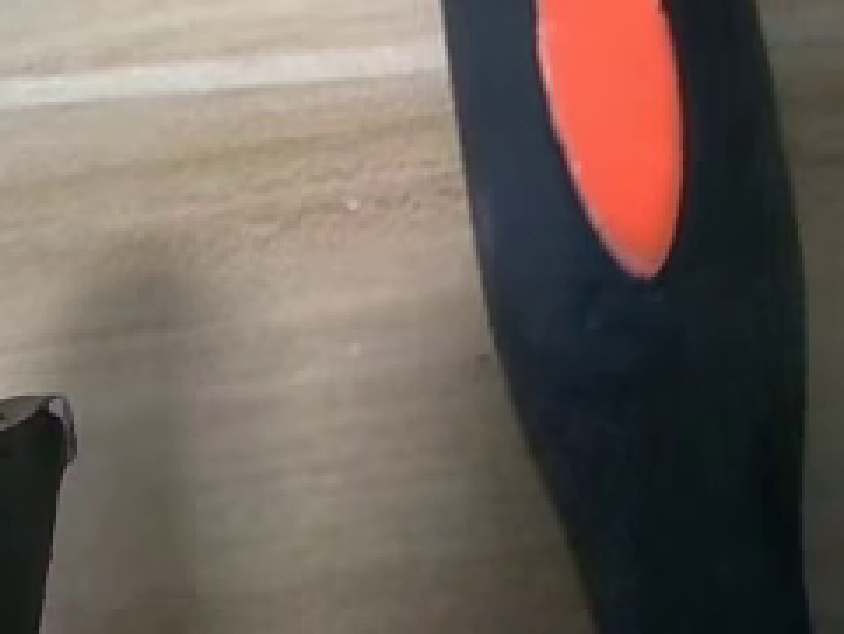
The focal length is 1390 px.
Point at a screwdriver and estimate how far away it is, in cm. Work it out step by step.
Location: (604, 29)
Edge pixels: (533, 459), (802, 414)
Span in pixels = √((802 − 533)² + (459 − 414)²) = 273 px
Actual span ≈ 2.0 cm
Depth = focal length × actual span / span in pixels = 1390 × 2.0 / 273 = 10.2 cm
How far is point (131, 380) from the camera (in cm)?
12.3
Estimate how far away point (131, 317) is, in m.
0.125
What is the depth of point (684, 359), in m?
0.097
